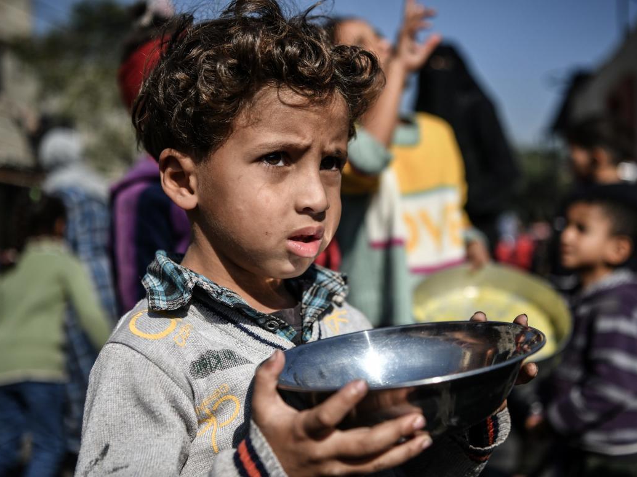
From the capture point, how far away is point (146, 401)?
104cm

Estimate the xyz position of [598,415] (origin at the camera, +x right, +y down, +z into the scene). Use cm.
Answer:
(121, 76, 266)

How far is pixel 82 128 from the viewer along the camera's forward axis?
48.4 feet

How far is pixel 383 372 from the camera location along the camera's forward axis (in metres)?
1.18

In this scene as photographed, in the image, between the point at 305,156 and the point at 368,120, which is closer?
the point at 305,156

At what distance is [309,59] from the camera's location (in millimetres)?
1223

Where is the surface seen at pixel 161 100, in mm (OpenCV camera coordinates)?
(-319, -281, 1260)

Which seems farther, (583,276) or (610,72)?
(610,72)

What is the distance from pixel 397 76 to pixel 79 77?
45.0ft

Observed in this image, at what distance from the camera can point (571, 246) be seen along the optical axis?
10.4 ft

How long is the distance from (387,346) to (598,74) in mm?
20210

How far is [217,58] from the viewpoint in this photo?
121cm

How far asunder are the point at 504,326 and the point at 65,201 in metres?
3.09

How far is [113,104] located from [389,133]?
13.3 meters

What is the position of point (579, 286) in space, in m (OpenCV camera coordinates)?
(1.42, 0.26, 3.36)

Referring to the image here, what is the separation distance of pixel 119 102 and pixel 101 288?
38.1 feet

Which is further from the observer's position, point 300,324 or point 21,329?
point 21,329

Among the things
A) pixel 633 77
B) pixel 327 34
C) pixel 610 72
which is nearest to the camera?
pixel 327 34

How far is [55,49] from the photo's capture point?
14.8 m

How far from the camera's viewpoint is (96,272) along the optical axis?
3441mm

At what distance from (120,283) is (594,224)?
7.81 ft

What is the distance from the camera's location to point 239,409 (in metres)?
1.14

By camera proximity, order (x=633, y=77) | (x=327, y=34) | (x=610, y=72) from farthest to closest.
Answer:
(x=610, y=72) → (x=633, y=77) → (x=327, y=34)
